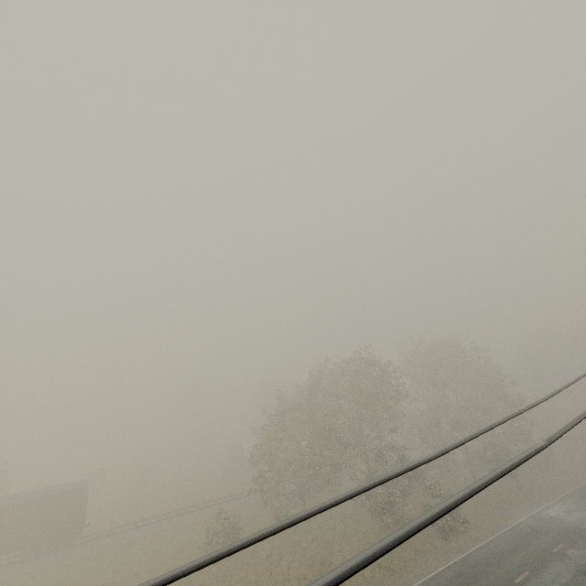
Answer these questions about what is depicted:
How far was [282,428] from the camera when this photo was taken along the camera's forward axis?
29531 millimetres

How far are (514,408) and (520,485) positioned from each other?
834 cm

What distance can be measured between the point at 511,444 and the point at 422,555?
18.0m

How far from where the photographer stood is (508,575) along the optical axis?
1788 centimetres

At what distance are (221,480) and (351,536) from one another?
86.7 feet

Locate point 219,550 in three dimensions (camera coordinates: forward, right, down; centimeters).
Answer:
(246, -62, 216)

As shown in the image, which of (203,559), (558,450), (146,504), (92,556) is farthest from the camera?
(558,450)

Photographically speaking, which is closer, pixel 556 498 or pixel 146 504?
pixel 556 498

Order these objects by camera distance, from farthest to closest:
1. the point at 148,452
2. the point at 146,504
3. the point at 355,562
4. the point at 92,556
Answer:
the point at 148,452 → the point at 146,504 → the point at 92,556 → the point at 355,562

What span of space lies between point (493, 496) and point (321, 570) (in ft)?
66.1

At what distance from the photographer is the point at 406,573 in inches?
752

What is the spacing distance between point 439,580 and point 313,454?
36.5 feet

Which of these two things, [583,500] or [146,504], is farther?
[146,504]

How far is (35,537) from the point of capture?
24.5m

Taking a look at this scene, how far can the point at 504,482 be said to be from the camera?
32312mm

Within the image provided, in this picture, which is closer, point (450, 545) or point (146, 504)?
point (450, 545)

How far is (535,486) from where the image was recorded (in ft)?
99.2

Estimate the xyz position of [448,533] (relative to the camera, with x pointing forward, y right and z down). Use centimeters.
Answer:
(2320, 1229, 1903)

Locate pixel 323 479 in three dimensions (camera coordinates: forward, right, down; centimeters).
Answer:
(2572, 269, 1636)

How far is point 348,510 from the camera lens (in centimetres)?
2897

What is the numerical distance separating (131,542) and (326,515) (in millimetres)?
18077
